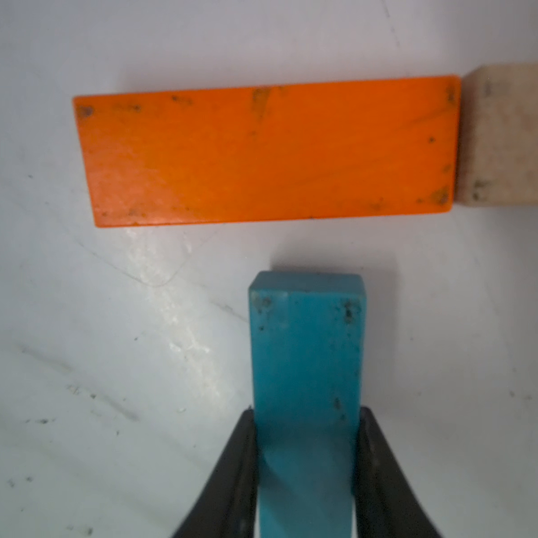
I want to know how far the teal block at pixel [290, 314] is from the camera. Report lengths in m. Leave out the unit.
0.072
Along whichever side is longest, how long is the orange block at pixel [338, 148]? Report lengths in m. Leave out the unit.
0.087
